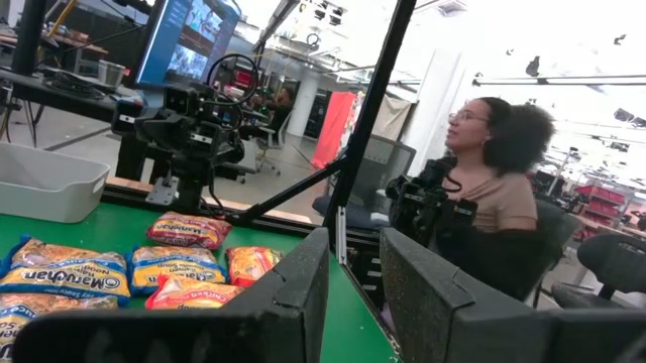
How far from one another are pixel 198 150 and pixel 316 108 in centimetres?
472.1

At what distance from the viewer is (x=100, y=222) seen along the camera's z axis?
1.948ft

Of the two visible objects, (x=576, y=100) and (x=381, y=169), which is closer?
(x=381, y=169)

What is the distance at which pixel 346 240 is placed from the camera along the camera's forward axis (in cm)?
86.7

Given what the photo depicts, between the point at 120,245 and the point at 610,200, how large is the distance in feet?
14.61

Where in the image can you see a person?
[495,192]

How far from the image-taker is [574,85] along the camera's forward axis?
376.4 cm

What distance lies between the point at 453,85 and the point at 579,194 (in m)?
1.87

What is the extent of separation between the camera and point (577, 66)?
371.5 centimetres

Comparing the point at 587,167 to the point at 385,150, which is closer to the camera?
the point at 385,150

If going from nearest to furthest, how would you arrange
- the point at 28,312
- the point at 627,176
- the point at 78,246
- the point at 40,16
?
1. the point at 28,312
2. the point at 78,246
3. the point at 40,16
4. the point at 627,176

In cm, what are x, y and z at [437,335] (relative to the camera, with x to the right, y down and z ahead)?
(2.2, 3.0, 6.5)

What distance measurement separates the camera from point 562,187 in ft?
12.32

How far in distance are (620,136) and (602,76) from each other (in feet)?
2.28

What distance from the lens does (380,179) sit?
98.35 inches

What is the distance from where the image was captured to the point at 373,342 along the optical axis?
0.51 metres

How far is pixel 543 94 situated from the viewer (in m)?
4.01

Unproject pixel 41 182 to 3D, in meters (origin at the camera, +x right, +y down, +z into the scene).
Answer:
(-0.553, -0.005, 0.630)
